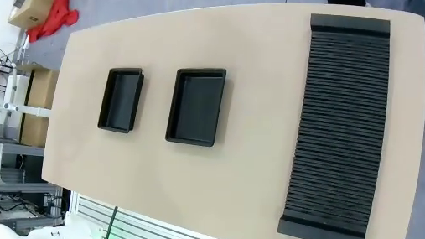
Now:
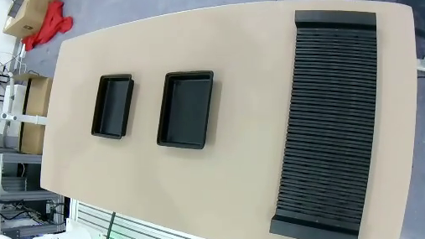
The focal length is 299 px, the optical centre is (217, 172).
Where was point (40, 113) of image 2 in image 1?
[42, 105]
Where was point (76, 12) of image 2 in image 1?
[82, 6]
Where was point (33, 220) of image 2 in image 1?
[29, 213]
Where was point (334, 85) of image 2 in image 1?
[347, 89]
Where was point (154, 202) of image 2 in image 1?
[160, 198]
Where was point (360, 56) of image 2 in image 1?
[372, 62]
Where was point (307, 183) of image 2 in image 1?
[316, 184]
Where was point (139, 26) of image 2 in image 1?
[151, 21]
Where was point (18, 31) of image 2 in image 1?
[22, 22]
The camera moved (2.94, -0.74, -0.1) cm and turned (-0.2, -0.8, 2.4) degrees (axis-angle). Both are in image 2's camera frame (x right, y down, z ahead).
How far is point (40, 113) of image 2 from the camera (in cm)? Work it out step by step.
Match in image 1: (42, 105)
Lens distortion: too large to triangulate
Depth ≈ 192.7 cm
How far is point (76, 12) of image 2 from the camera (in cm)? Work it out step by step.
Match in image 1: (82, 6)
Lens distortion: too large to triangulate
Depth ≈ 232.6 cm
